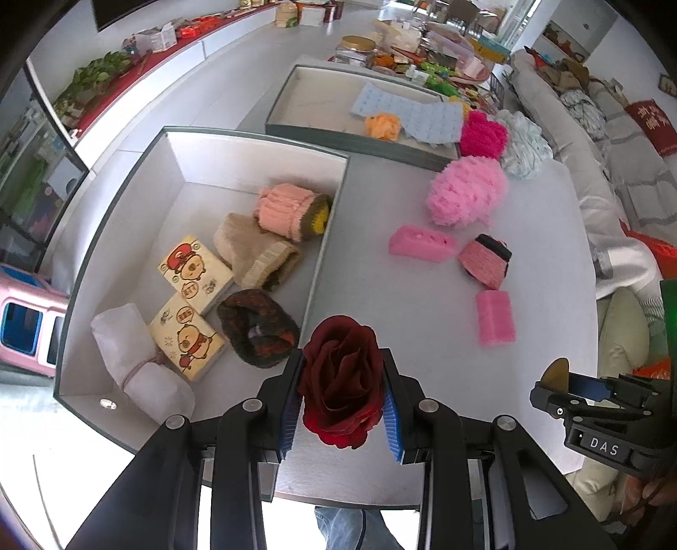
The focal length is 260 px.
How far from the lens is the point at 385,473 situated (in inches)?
8.80

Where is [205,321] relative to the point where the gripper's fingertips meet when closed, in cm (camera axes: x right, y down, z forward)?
(-12.6, -0.4, 9.0)

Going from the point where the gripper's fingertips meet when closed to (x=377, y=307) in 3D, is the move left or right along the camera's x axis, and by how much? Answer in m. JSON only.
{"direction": "right", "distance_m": 0.040}

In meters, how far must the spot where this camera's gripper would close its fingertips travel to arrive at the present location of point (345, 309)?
0.14

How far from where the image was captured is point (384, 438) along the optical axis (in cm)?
23.5

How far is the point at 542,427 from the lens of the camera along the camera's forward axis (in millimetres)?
260

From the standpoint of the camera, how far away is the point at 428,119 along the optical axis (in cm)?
36.5

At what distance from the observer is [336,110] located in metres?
0.36

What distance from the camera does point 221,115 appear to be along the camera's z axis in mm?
1003

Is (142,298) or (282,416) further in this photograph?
(142,298)

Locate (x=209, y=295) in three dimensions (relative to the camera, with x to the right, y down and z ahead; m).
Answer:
(-0.125, 0.007, 0.228)

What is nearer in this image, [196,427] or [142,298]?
[196,427]

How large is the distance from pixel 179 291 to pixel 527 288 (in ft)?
1.48

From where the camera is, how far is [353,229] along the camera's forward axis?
0.30 meters

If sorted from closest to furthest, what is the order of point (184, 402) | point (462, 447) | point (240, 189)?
point (462, 447)
point (184, 402)
point (240, 189)

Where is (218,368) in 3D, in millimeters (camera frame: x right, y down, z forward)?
(-116, 76, 223)

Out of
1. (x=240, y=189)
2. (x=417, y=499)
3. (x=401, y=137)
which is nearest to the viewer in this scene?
(x=417, y=499)

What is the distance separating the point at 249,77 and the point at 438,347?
1721 mm

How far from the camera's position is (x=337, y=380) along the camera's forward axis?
0.306ft

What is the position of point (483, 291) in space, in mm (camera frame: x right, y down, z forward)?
(181, 4, 294)

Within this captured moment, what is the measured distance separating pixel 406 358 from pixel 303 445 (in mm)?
139

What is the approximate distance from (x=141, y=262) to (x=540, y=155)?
619mm

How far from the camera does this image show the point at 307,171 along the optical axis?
0.823 ft

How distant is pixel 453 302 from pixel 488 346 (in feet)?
0.24

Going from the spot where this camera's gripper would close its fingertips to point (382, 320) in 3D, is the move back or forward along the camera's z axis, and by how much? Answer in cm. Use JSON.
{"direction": "forward", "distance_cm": 14.2}

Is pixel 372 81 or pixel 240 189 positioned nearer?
pixel 240 189

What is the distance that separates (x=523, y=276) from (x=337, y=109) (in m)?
0.40
